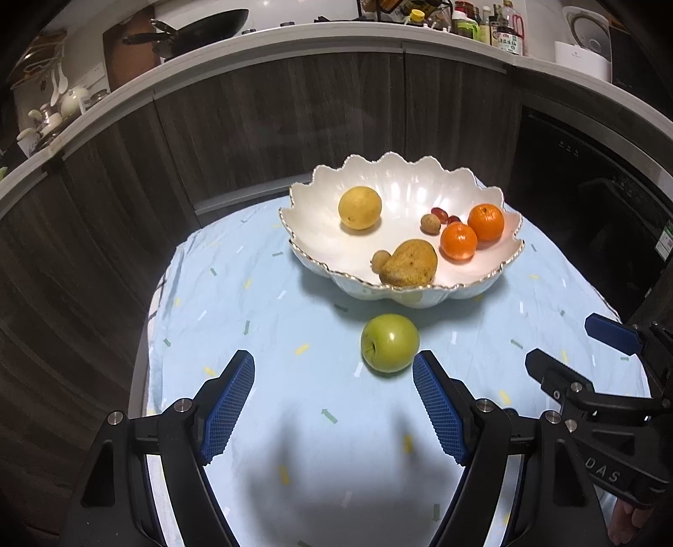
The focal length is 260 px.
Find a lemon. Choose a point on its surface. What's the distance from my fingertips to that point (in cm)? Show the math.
Where the fingertips would meet: pixel (333, 353), depth ≈ 13.1 cm
Lemon: pixel (361, 205), depth ≈ 29.8 cm
Ahead = object depth − fingertip depth = 29.8 − 13.1 = 16.7 cm
Right of the fingertips ≈ 3.3 cm
Down from the fingertips ≈ -13.1 cm
Straight-line distance = √(ahead² + right² + down²) = √(16.7² + 3.3² + (-13.1)²) = 21.5 cm
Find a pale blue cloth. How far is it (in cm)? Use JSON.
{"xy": [363, 479], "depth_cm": 14.9}
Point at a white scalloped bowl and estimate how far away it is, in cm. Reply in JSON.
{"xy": [335, 251], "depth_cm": 30.8}
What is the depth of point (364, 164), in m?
0.37
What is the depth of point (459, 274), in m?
0.27
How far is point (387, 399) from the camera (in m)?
0.19
